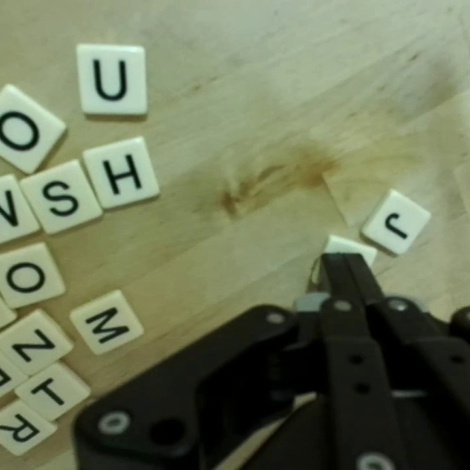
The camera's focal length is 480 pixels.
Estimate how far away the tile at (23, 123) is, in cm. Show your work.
True size ~ 1.9 cm
Endpoints: (0, 156), (38, 104)
Size in the image = sqrt((38 - 0)**2 + (156 - 104)**2) = 64 px
Distance from the camera = focal length * true size / size in the image = 480 * 1.9 / 64 = 14.2 cm
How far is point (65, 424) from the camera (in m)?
0.178
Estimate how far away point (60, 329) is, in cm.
16.3
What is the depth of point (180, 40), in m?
0.140
